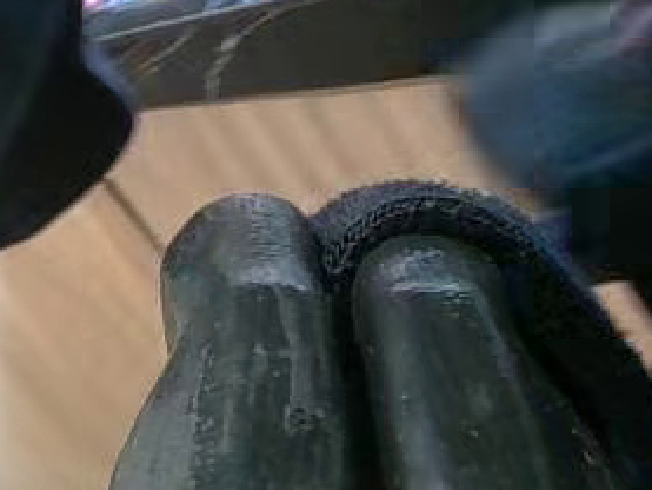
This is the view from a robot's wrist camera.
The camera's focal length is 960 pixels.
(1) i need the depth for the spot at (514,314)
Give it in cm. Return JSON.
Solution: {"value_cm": 9}
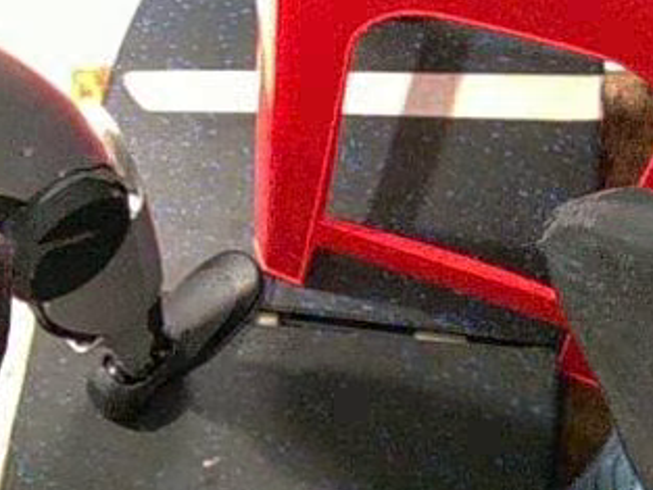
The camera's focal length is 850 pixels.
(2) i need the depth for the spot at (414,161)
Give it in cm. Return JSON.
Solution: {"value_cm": 81}
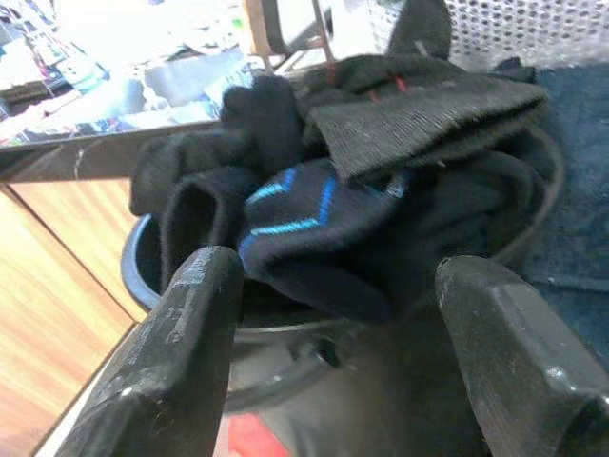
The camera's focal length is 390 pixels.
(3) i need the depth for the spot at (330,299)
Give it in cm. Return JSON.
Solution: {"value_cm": 13}
